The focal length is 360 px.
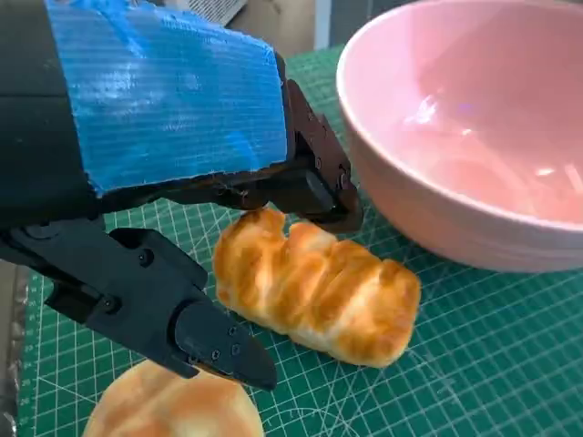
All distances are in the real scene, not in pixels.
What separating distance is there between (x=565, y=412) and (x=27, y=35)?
0.244m

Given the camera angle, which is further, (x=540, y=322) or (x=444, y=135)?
(x=444, y=135)

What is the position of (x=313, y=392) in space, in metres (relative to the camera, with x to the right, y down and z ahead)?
(0.012, 0.089, 0.184)

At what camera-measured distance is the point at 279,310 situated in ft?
0.592

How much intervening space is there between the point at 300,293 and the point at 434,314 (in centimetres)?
8.6

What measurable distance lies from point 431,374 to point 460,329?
3.3 cm

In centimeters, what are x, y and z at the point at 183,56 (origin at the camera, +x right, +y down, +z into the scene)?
(-1.9, -3.0, 6.5)

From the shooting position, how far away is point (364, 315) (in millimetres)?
172

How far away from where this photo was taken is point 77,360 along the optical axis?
199 millimetres

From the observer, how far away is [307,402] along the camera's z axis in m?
0.181

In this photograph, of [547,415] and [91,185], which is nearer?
[91,185]

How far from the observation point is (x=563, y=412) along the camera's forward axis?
0.572 ft

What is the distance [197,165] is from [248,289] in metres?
0.123

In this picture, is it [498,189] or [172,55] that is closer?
[172,55]

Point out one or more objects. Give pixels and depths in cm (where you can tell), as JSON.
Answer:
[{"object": "bowl", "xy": [473, 128], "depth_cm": 27.5}, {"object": "bun", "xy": [173, 404]}, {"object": "braided bread", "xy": [318, 287], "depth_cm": 17.9}]

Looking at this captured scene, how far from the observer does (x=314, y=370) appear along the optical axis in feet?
0.625

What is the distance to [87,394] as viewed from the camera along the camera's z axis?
0.616 ft

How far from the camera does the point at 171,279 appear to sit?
0.288 ft
